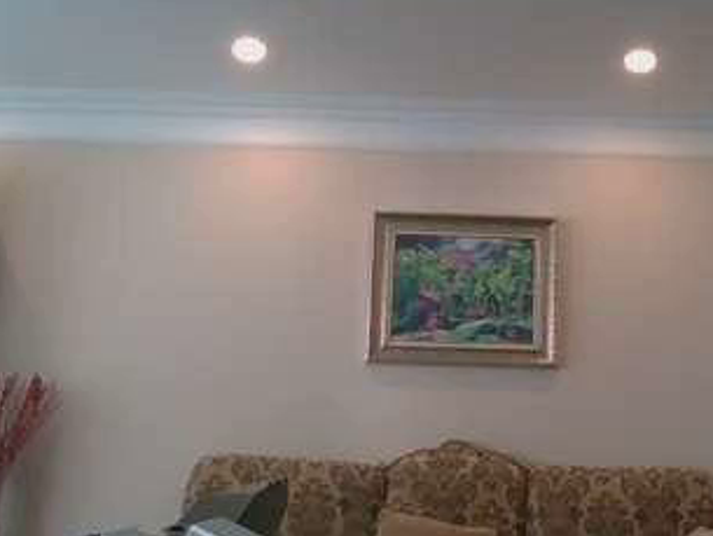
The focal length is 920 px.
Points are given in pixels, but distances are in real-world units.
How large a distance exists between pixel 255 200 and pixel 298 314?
0.549 meters

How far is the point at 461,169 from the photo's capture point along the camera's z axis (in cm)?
403.9

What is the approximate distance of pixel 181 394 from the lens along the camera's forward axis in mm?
3900

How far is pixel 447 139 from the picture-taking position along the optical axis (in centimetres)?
407.2

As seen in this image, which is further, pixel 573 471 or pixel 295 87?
pixel 295 87

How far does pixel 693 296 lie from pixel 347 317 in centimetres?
148.6

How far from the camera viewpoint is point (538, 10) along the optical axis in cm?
324.4

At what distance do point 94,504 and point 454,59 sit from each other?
2.308 meters

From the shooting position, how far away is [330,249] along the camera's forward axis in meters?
4.000

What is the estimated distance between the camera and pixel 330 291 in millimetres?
3955

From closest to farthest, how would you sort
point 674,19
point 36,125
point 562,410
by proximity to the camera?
point 674,19
point 562,410
point 36,125

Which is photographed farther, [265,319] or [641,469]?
[265,319]

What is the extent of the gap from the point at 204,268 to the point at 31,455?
1.031 meters

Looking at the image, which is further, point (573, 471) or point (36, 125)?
point (36, 125)

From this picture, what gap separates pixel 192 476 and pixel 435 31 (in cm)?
190.8

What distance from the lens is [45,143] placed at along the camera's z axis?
13.895 ft

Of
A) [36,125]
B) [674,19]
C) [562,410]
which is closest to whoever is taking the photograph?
[674,19]

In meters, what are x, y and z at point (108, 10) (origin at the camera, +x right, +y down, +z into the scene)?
(-0.900, -0.945, 3.499)

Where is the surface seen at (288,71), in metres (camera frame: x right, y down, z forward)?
(-0.275, -0.824, 3.916)

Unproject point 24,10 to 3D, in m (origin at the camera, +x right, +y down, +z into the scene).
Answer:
(-1.216, -0.951, 3.552)

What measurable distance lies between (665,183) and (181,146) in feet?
7.055

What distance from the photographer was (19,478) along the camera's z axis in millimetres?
3868

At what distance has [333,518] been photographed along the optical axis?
3409 millimetres
